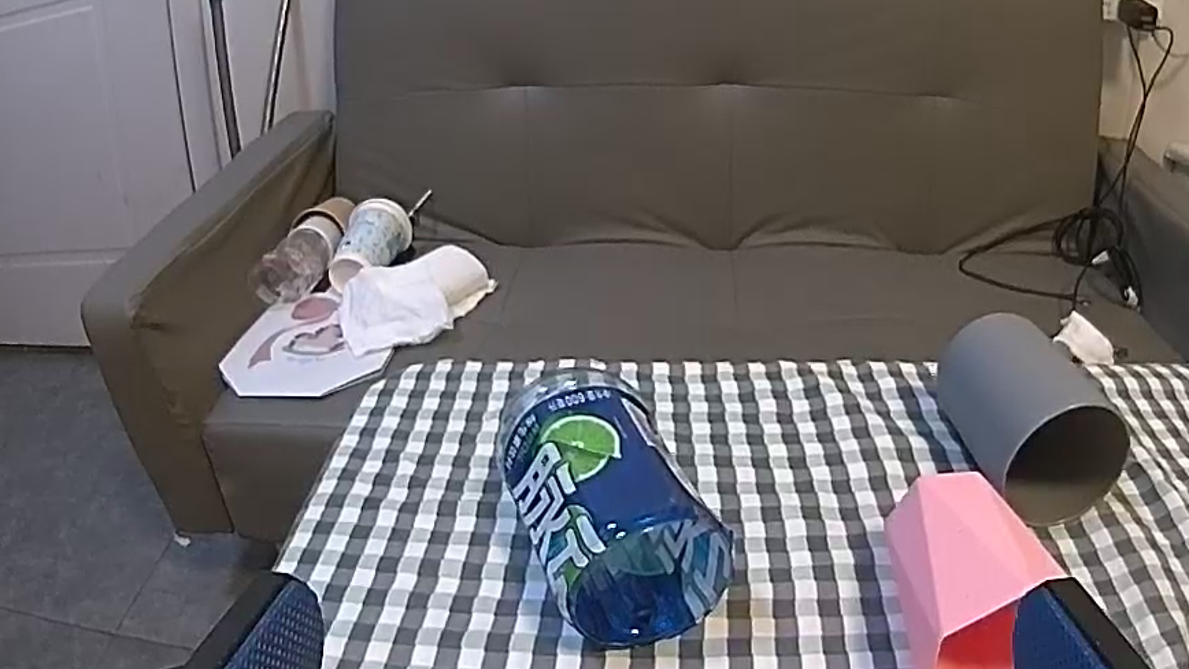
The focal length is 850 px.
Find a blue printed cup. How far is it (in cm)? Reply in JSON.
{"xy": [612, 512], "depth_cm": 29.4}
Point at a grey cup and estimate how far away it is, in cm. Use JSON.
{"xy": [1034, 422], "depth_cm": 35.1}
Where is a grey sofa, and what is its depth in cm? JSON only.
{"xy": [712, 173], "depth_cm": 118.8}
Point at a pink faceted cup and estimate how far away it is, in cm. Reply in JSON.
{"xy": [962, 594], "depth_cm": 27.4}
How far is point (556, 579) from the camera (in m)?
0.296
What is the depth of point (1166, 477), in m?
0.393
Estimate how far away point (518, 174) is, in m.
1.188
